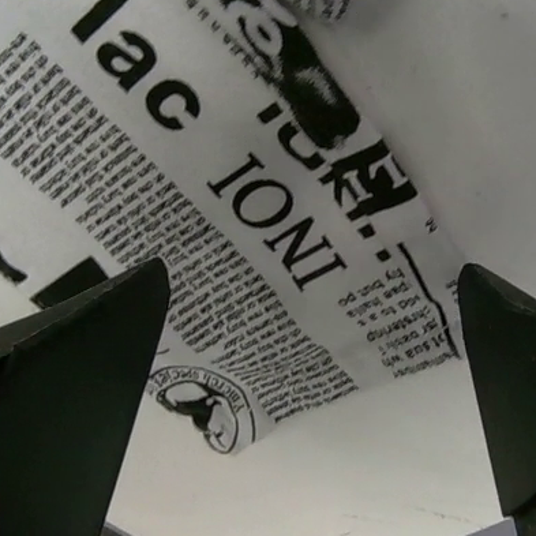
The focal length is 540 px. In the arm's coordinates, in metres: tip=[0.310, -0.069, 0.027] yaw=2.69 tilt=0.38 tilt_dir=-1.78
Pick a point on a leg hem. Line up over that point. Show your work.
Leg hem: at (239, 237)
Going straight down, the gripper lands at: (318, 247)
Error right in the picture ≈ -0.024 m
Error up in the picture ≈ 0.002 m
Picture right, in the arm's axes = (cos(yaw), sin(yaw)) = (cos(2.69), sin(2.69)) = (-0.900, 0.436)
Picture up, in the arm's axes = (-sin(yaw), cos(yaw)) = (-0.436, -0.900)
Move = error right · picture right + error up · picture up = -0.024 · (-0.900, 0.436) + 0.002 · (-0.436, -0.900) = (0.021, -0.012) m
Target = tip + move = (0.310, -0.069) + (0.021, -0.012) = (0.331, -0.081) m
Distance to move = √(0.021² + (-0.012)²) = 0.024 m
Lined up already (within 0.02 m)? 0.024 ≥ 0.02, so no
